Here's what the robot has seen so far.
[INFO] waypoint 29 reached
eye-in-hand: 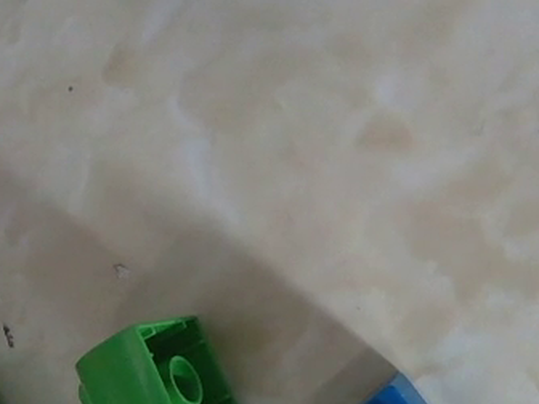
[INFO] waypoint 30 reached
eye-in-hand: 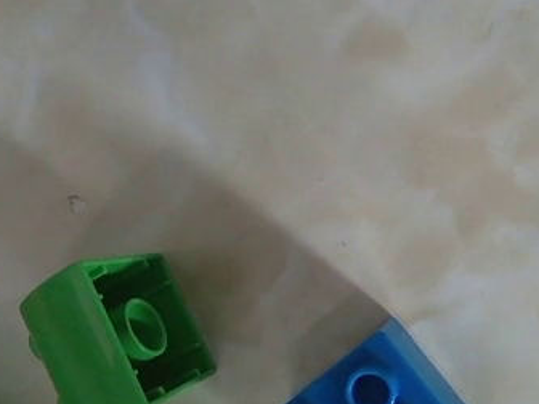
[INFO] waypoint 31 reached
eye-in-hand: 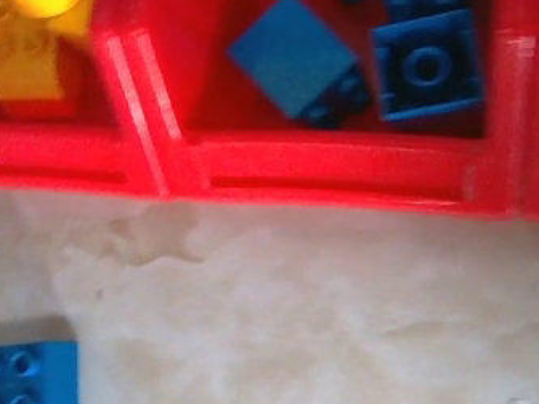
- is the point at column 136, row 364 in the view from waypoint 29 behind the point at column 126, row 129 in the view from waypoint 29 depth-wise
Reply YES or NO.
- NO
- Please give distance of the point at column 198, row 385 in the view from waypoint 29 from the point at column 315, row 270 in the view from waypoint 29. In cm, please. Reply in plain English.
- That's roughly 4.1 cm.
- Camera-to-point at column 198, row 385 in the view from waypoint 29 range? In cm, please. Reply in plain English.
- It's 16.0 cm away.
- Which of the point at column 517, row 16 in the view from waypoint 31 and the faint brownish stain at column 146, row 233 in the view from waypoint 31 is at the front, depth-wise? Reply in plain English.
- The point at column 517, row 16 in the view from waypoint 31 is closer to the camera.
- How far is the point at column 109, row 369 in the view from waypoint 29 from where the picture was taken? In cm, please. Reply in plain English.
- 14.8 cm or so.
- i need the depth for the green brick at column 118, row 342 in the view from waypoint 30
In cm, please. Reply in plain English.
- I'd say 12.2 cm.
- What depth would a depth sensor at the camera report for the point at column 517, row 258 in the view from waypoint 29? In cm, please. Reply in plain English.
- That's 14.9 cm.
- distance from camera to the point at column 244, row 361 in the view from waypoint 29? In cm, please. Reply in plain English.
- 16.8 cm.
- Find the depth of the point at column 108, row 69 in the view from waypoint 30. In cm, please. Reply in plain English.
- Looks like 16.0 cm.
